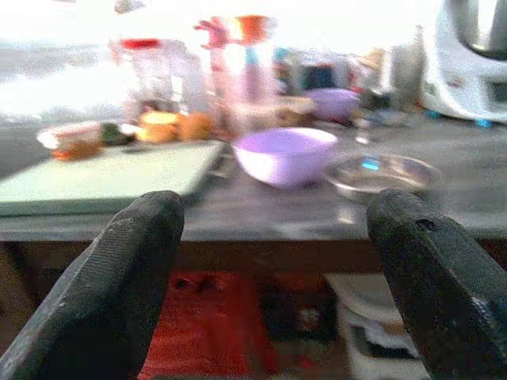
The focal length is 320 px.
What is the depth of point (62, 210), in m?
0.423
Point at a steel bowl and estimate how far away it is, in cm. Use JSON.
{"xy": [360, 177], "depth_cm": 43.0}
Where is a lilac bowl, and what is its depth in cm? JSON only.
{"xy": [283, 157], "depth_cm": 37.2}
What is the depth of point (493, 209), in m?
0.344
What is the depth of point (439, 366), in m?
0.067
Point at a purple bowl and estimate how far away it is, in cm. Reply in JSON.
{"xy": [337, 103], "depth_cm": 73.6}
